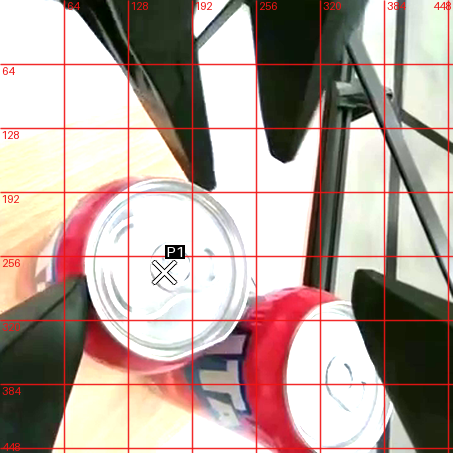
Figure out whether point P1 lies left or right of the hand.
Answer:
left
